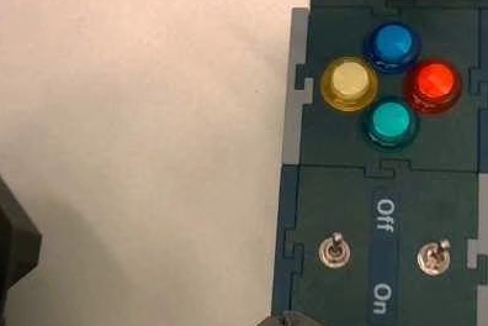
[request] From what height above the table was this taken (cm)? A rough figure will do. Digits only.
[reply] 38
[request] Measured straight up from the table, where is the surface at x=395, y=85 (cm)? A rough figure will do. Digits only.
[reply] 8
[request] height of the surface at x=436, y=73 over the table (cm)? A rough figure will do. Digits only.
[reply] 9
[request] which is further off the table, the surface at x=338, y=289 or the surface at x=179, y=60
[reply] surface at x=338, y=289
